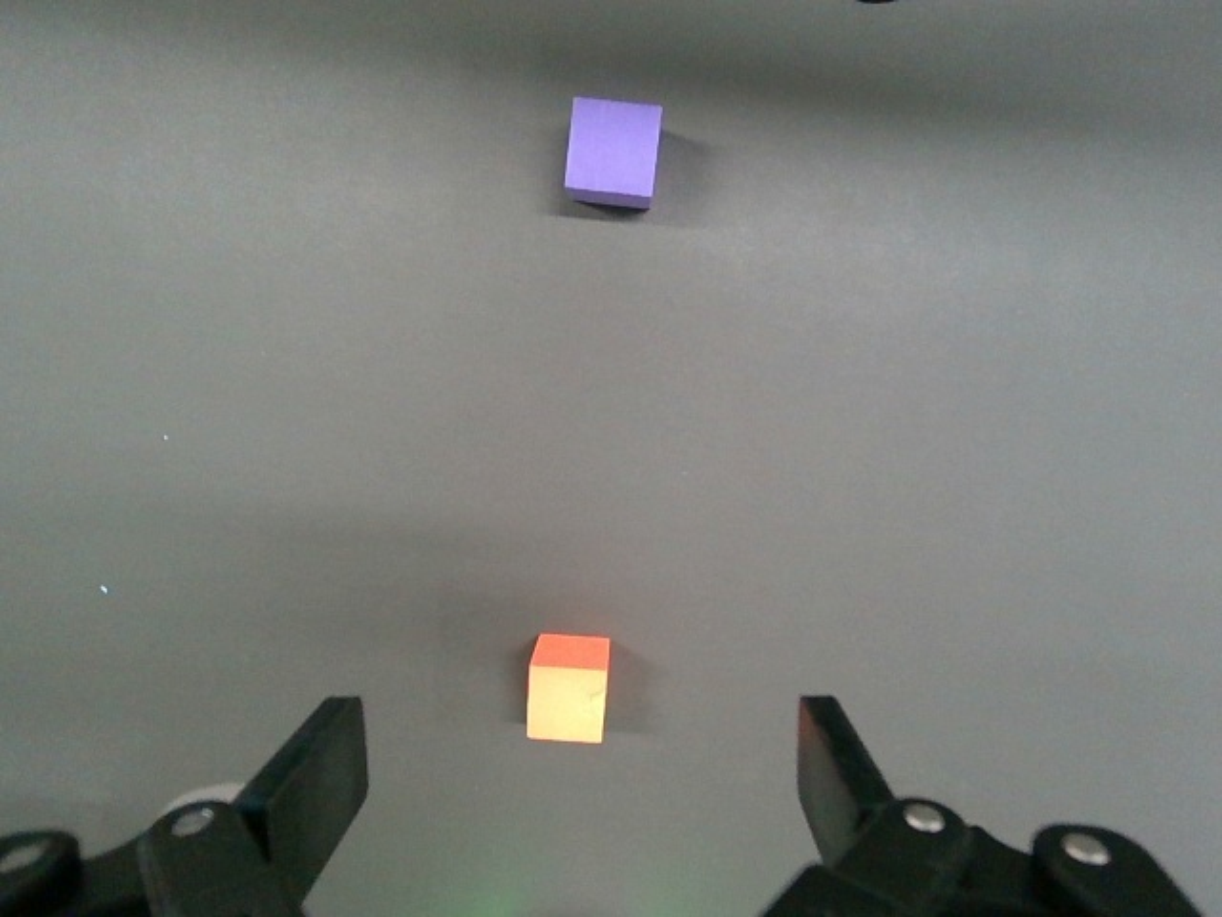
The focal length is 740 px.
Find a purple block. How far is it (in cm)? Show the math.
Pixel: (613, 134)
Endpoints: (569, 148), (655, 157)
Size in the image = √((655 − 569)² + (157 − 148)²) = 86 px
Actual size ≈ 5.9 cm
Depth = focal length × actual size ÷ size in the image = 740 × 5.9 ÷ 86 = 50.8 cm
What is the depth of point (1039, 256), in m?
0.562
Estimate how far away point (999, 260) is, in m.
0.563
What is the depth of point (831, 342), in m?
0.578
